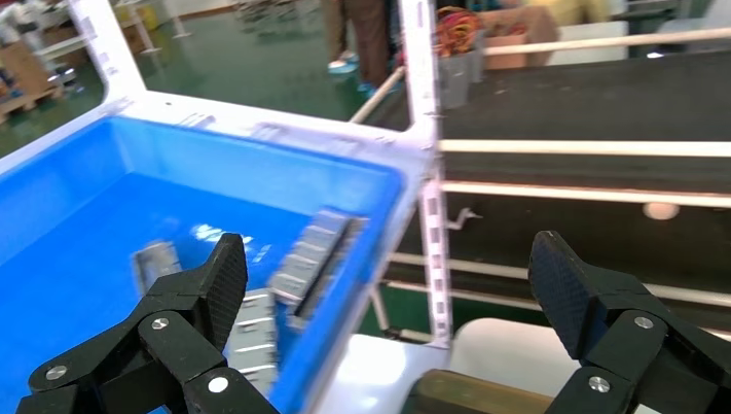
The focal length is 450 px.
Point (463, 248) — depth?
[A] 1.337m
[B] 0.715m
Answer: [A] 1.337m
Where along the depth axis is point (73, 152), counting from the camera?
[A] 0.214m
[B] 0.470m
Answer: [B] 0.470m
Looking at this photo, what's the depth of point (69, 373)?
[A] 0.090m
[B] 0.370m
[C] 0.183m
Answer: [A] 0.090m
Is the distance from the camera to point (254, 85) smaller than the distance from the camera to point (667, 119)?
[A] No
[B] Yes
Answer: [A] No
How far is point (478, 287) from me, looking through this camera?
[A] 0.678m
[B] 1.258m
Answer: [B] 1.258m
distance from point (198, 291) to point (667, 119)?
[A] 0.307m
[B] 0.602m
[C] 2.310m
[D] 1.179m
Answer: [D] 1.179m
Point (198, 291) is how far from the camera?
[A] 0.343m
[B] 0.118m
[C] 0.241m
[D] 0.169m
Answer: [B] 0.118m
